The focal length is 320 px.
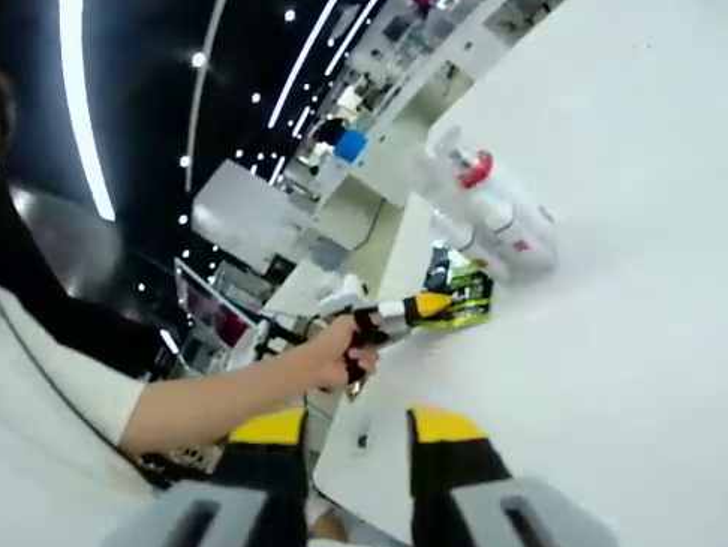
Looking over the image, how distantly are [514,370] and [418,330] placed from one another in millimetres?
212

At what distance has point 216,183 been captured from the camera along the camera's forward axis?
4435 millimetres

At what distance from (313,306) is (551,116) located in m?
1.941

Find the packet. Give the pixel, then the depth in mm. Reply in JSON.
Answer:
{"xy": [469, 289], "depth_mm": 385}

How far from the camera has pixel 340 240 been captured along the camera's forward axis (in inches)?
156.73

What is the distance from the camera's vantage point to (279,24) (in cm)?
321.2

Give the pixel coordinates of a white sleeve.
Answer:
(57,411)

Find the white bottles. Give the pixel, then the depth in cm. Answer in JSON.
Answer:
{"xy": [504, 216], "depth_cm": 26.6}

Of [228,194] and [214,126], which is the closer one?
[214,126]

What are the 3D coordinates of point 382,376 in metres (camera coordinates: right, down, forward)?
(0.031, 0.169, 0.492)

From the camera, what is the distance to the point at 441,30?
2935 millimetres

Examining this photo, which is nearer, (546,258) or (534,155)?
(546,258)

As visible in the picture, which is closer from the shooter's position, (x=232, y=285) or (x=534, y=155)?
(x=534, y=155)

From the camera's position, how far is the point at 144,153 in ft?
8.745

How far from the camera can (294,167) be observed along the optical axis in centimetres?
530.5

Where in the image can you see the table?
(656, 260)

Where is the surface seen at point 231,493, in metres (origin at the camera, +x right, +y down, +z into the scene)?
(-0.031, 0.053, 0.056)

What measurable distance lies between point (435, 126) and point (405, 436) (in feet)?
3.389

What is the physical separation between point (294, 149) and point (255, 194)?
52.85 inches

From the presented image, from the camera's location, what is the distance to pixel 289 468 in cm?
7.3

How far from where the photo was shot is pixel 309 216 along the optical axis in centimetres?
425.0
